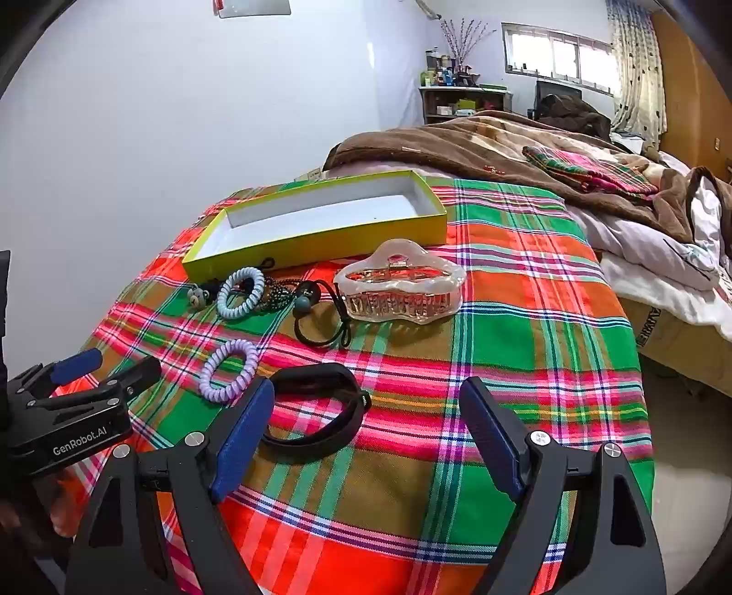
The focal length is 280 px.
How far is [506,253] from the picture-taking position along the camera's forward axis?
24.0 cm

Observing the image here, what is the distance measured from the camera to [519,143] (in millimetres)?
696

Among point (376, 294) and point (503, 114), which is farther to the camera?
point (503, 114)

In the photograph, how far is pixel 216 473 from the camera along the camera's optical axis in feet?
0.198

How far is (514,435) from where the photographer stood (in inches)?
2.81

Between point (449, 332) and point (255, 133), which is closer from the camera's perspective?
point (449, 332)

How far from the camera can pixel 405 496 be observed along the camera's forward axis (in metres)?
0.114

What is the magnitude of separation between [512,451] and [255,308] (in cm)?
21.6

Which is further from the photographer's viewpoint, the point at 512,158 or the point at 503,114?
the point at 503,114

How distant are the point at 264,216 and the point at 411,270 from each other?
0.906 feet

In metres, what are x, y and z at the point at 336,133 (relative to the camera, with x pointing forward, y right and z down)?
(1.313, -0.143, -0.943)

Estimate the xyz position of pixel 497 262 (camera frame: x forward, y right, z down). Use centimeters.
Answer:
(23.1, 12.0, -4.1)

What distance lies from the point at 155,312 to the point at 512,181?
0.606m

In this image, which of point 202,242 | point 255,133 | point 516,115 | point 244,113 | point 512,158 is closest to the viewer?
point 202,242

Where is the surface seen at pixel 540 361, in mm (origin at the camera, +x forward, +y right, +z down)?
(154, 115, 35)

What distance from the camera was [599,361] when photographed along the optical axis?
0.459 feet

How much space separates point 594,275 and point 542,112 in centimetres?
230.4

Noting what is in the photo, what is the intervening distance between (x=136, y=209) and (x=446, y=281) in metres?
0.993

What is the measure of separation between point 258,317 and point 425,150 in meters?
0.508

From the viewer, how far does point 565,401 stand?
0.131m

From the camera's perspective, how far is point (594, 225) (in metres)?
0.379

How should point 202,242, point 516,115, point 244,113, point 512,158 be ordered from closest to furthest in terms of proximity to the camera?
point 202,242, point 512,158, point 244,113, point 516,115

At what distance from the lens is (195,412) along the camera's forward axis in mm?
164
